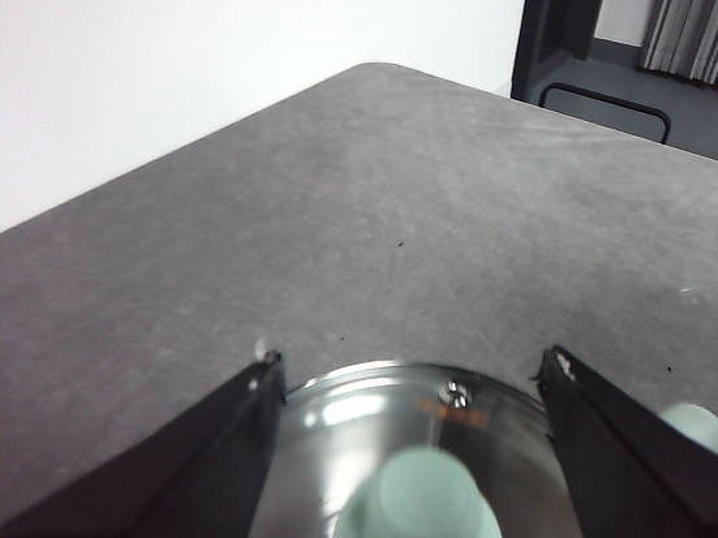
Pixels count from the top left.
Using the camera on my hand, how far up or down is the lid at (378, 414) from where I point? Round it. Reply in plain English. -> In the gripper's frame, the lid at (378, 414) sits relative to its pointing line, up or down, at 3 inches down.
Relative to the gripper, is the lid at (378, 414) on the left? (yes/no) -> Yes.
